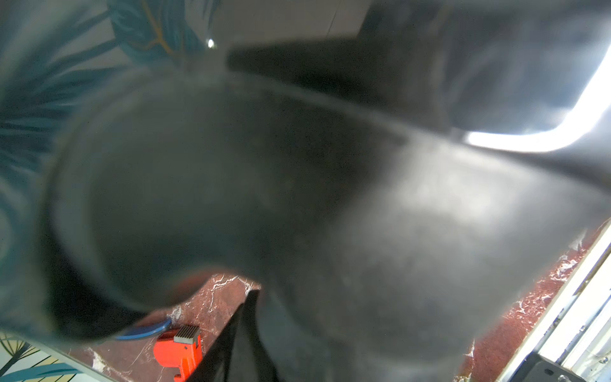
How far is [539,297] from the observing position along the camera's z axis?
253 millimetres

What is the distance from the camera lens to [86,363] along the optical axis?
32.5 cm

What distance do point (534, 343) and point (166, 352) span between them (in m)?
0.467

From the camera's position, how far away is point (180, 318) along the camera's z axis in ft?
0.979

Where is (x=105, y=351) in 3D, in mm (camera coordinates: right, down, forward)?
(-298, 226, 318)

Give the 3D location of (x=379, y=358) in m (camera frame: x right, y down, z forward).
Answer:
(0.022, 0.047, 0.063)

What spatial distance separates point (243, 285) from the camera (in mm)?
283

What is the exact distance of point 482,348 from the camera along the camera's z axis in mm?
268

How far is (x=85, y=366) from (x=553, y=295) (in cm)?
65.0

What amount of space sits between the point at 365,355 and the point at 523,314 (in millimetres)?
350

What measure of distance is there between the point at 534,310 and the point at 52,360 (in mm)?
745

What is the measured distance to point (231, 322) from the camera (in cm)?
7.7

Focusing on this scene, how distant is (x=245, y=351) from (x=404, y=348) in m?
0.047

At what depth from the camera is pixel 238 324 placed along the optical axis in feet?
0.236

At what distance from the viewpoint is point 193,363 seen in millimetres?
286

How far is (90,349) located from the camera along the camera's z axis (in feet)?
1.045

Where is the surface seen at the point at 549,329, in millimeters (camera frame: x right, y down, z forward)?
(295, 158, 257)
